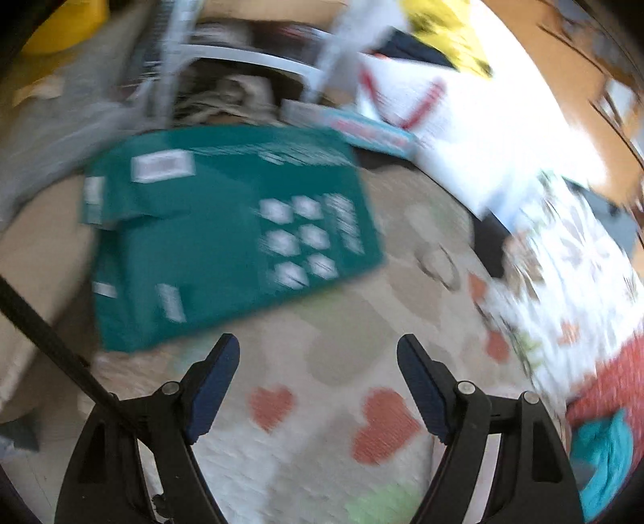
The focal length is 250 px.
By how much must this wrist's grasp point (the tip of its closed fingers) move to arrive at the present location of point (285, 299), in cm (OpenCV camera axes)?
(-3.3, -0.4, 11.6)

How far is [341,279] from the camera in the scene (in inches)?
11.04

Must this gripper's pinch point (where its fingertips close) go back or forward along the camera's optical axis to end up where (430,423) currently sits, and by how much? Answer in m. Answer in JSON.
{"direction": "back", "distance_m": 0.062}

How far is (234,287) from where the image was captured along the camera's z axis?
0.213 m

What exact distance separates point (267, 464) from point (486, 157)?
637 mm

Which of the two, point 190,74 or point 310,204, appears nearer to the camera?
point 310,204

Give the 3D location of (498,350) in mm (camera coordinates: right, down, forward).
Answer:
(338, 154, 358)

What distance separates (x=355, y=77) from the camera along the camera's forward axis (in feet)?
1.341

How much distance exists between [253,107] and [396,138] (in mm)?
364

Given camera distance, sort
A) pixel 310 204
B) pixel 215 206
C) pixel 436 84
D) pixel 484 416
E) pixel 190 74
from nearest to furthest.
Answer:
pixel 484 416
pixel 215 206
pixel 310 204
pixel 436 84
pixel 190 74

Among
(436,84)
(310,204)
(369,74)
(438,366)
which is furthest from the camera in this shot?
(369,74)

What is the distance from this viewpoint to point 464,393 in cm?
6.4

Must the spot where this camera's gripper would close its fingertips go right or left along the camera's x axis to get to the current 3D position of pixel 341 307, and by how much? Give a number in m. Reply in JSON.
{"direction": "right", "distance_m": 0.027}

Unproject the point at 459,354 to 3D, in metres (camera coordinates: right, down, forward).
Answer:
(0.217, 0.131, 0.322)

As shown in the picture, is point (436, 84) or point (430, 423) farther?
point (436, 84)

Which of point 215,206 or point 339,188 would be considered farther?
point 339,188

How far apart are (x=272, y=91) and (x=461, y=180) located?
1.669ft

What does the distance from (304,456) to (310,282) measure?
6.89 inches

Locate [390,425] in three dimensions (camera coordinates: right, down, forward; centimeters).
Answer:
(7.8, 17.0, 22.3)

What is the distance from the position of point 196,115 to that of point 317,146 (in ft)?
1.330

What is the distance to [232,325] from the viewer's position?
22.3cm

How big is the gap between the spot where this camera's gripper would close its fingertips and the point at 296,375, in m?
0.114

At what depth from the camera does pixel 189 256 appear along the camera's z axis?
193 mm

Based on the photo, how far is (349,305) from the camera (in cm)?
29.4

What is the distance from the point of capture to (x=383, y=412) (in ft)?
0.757

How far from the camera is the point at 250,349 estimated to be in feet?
0.719

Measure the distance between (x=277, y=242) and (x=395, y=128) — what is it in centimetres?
32.9
